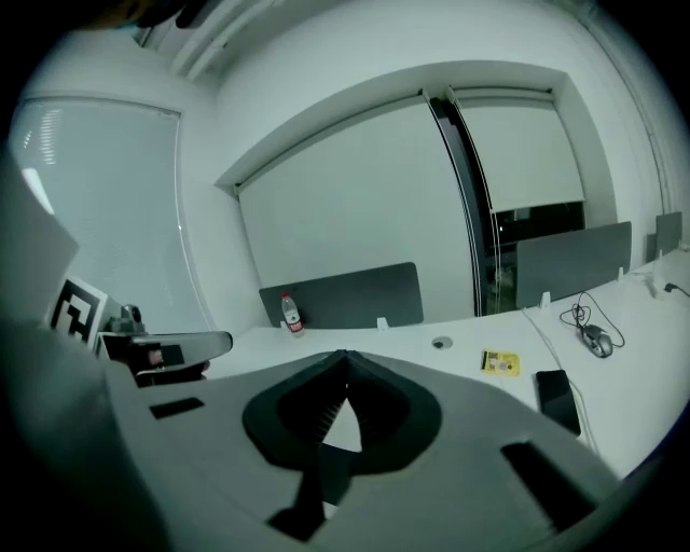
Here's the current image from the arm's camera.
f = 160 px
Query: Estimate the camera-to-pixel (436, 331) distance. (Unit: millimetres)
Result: 508 mm
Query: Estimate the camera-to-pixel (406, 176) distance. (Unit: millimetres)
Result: 622 mm
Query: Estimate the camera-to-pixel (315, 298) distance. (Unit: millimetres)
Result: 702 mm
